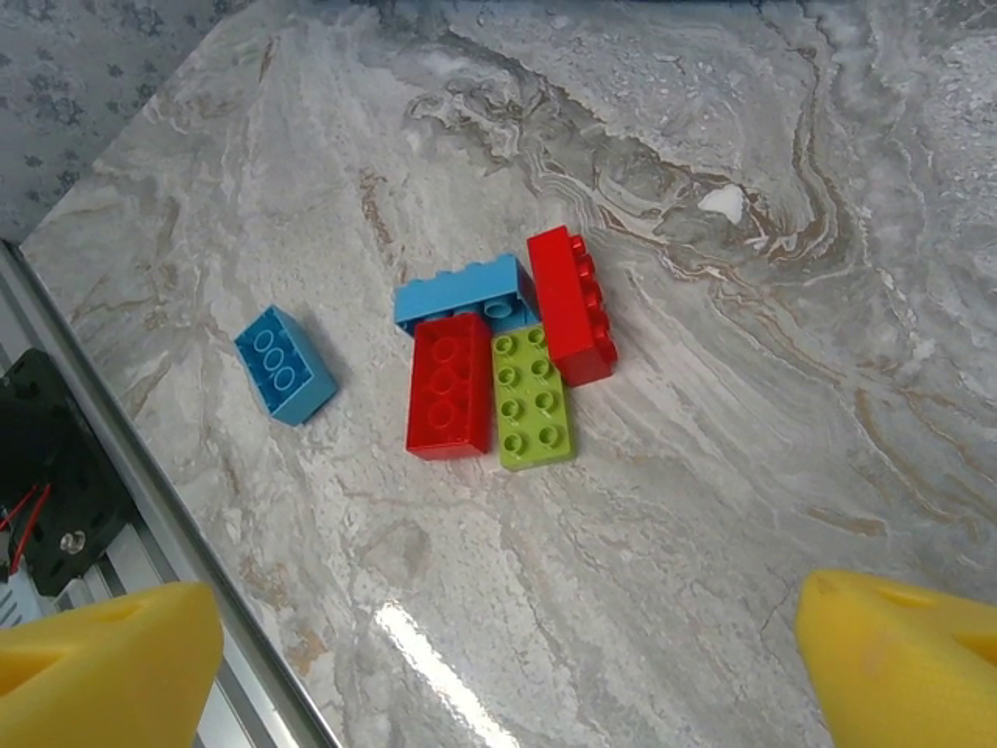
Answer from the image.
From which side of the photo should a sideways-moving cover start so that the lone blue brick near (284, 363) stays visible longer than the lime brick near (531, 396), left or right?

Right

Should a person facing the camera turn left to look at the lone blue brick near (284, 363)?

No

